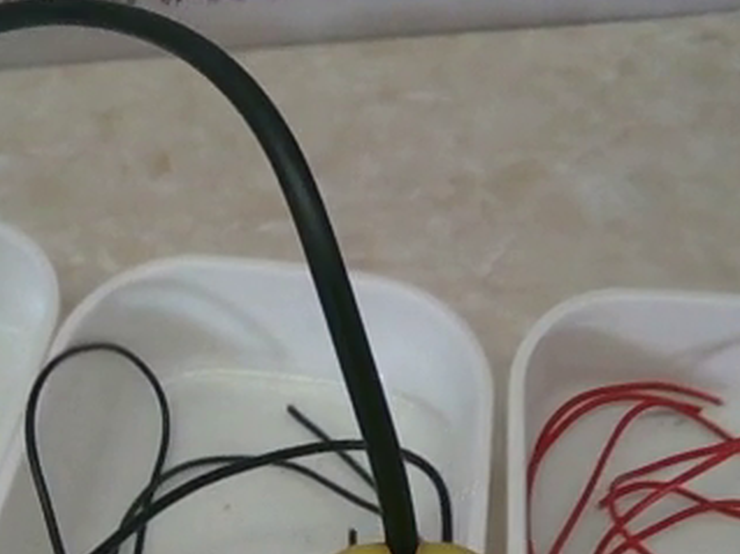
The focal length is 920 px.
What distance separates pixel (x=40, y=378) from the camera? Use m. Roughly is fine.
around 0.32m
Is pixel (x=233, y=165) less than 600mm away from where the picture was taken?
yes
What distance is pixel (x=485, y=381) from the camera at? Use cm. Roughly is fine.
around 33cm
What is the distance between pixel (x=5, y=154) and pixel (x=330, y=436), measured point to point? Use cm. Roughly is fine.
around 24cm
